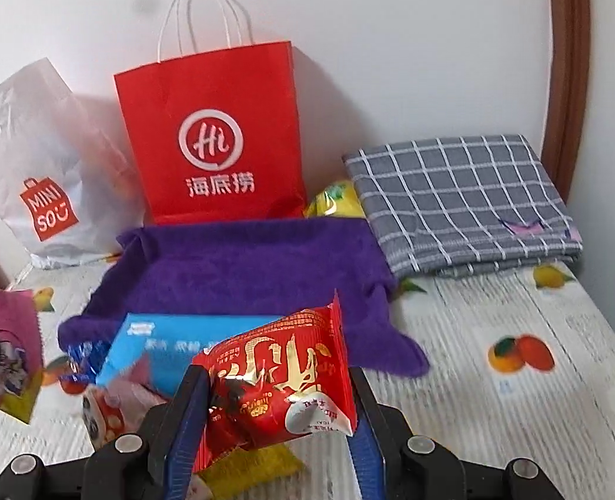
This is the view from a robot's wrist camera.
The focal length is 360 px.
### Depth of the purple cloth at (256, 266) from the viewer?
Approx. 46.1 centimetres

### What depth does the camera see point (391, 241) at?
Approx. 43.0 centimetres

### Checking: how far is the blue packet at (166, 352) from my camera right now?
Approx. 27.0 centimetres

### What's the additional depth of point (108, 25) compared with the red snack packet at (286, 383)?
Approx. 32.0 centimetres

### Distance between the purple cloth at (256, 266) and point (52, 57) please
Approx. 50.0 centimetres

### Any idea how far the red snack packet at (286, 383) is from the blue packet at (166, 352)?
Approx. 20.4 centimetres

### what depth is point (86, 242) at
Approx. 47.9 centimetres

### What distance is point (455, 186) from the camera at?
Approx. 51.0 centimetres

